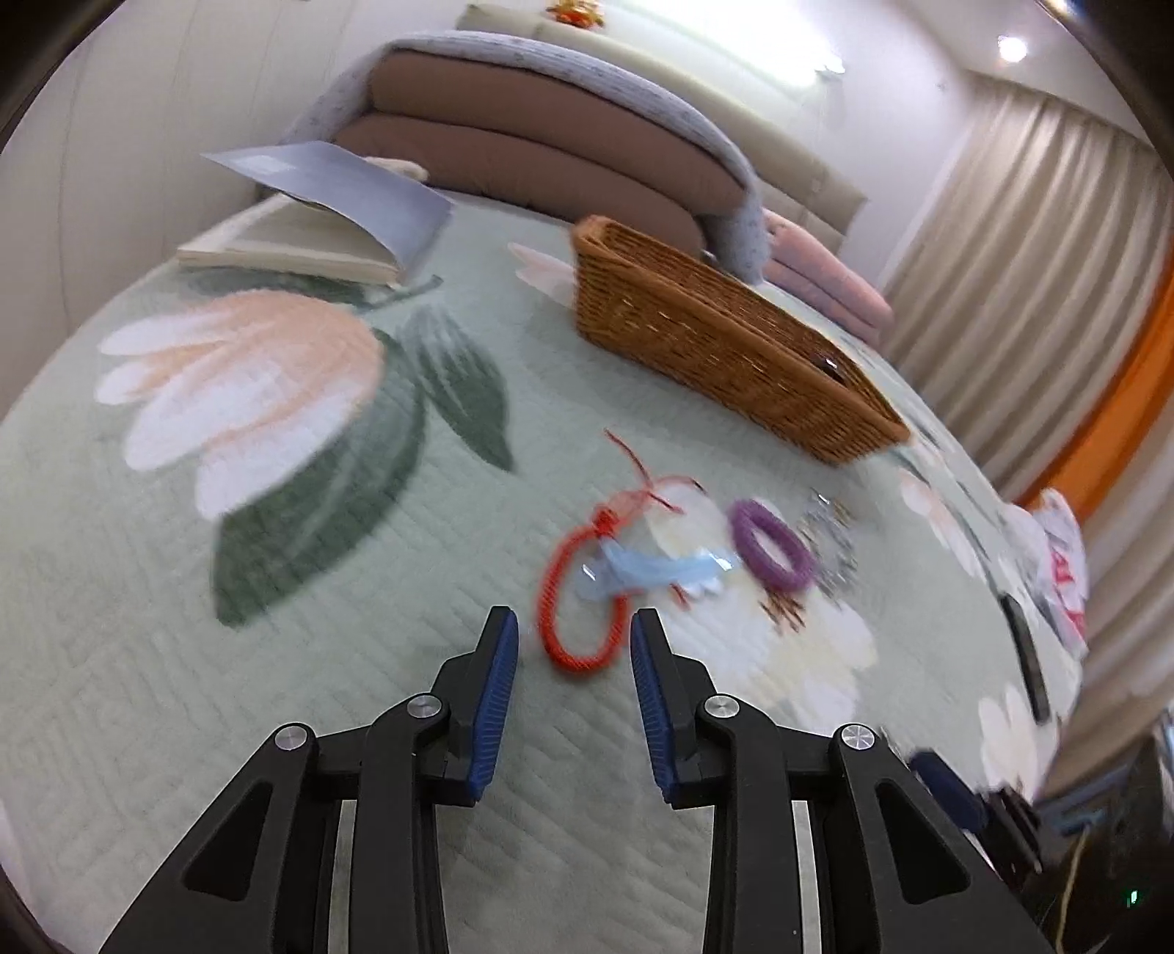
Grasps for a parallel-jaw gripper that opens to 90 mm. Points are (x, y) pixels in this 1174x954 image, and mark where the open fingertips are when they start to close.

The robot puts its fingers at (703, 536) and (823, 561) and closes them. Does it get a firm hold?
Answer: Yes

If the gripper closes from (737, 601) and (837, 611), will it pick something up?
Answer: No

